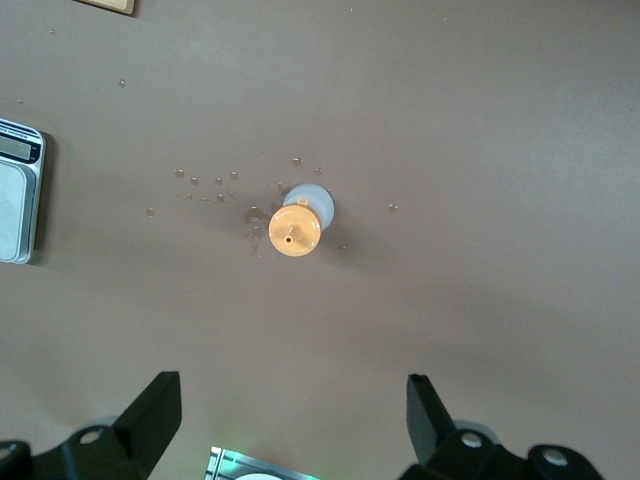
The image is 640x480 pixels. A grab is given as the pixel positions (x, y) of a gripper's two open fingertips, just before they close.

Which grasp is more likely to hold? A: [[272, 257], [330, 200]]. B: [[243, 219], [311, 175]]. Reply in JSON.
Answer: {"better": "A", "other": "slips"}

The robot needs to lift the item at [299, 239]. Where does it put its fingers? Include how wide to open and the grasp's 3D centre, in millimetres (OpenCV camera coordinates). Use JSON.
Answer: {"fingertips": [[270, 205], [325, 248]], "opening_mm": 73, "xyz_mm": [-26, -15, 409]}

